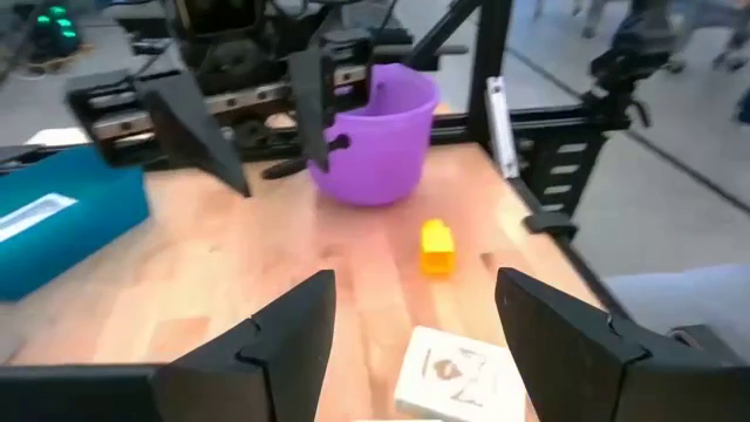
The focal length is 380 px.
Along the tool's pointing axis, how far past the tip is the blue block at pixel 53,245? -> 25.2 centimetres or so.
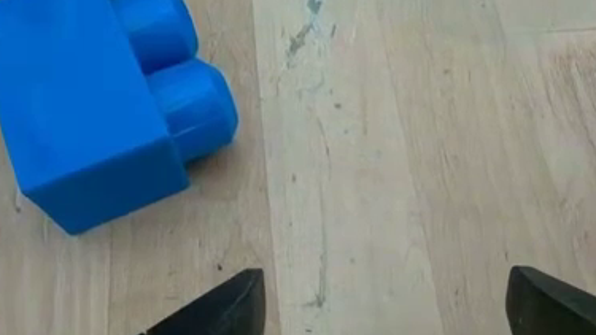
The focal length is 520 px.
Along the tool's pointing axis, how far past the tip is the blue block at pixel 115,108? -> 3.7 centimetres or so.
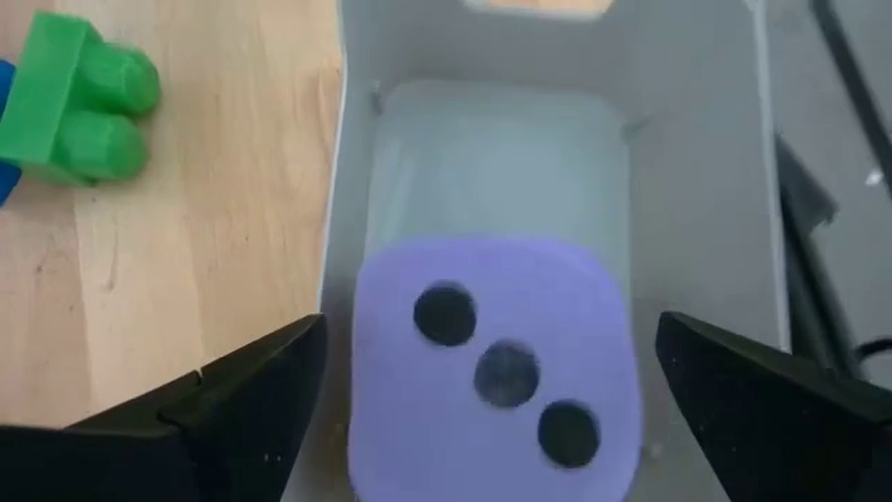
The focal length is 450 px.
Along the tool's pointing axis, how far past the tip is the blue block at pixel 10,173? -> 9.9 centimetres or so.
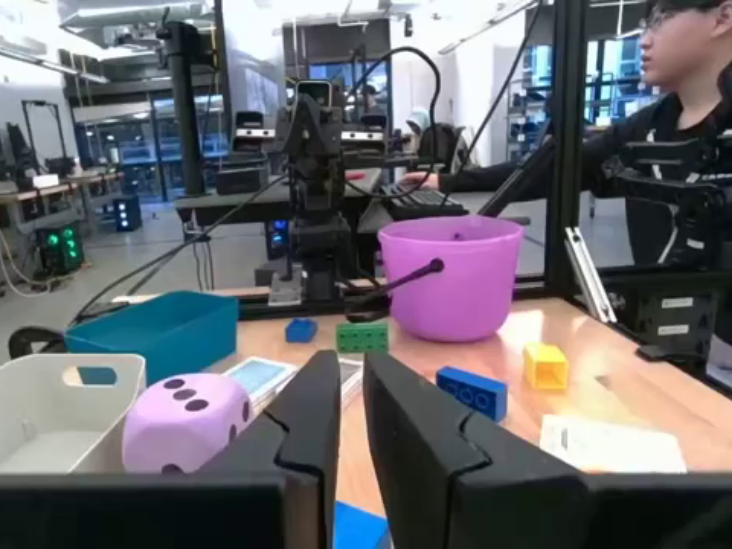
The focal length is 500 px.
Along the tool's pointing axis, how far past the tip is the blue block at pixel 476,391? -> 29.0 centimetres or so.
